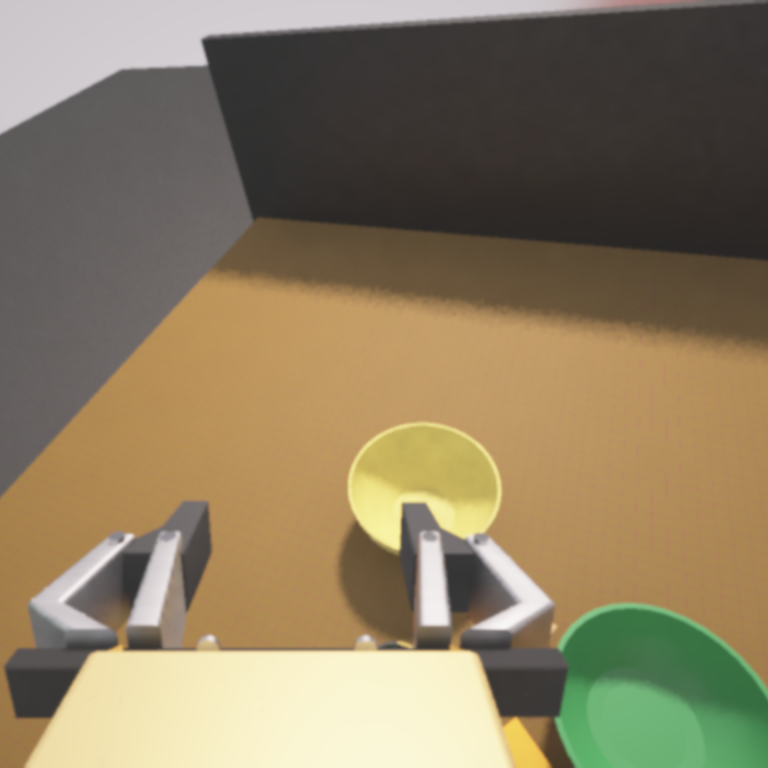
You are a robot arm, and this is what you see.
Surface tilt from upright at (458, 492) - 49 degrees
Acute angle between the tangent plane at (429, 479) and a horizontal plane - 38 degrees
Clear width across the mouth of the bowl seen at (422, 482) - 11.3 centimeters
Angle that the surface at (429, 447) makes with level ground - 62 degrees
